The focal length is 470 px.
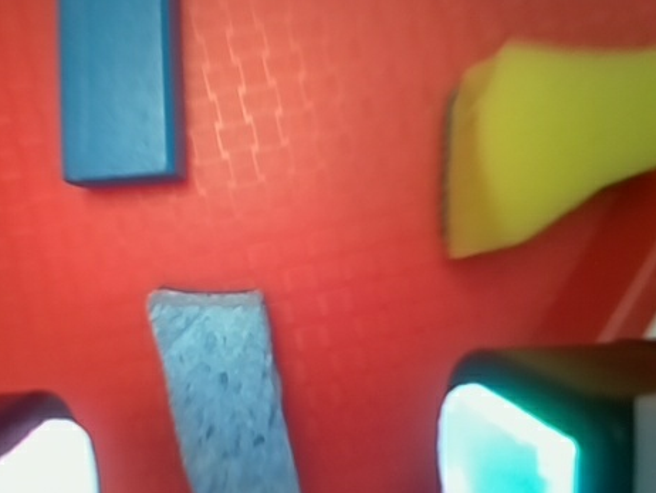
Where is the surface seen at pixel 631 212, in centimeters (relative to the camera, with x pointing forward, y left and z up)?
(13.0, -8.1, 0.9)

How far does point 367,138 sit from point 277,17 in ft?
0.134

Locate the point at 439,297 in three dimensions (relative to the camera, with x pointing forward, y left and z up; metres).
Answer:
(0.131, -0.030, -0.014)

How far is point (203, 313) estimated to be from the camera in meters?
0.112

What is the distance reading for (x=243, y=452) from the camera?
114 mm

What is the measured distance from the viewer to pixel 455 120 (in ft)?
0.387

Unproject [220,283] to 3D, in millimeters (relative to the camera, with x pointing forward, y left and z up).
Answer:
(127, 29, -10)

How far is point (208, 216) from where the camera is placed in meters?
0.126

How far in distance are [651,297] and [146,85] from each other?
0.135 meters

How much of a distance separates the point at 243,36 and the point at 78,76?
45mm

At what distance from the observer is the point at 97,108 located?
0.108 meters

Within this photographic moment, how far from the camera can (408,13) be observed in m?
0.128

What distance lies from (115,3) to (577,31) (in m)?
0.121

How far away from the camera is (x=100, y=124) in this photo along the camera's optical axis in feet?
0.357

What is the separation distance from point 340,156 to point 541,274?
0.207 ft

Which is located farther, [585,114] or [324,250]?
[324,250]

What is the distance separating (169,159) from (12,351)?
0.075 meters

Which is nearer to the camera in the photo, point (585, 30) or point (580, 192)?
point (580, 192)

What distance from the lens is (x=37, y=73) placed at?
122 millimetres

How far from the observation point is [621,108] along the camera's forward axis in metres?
0.104
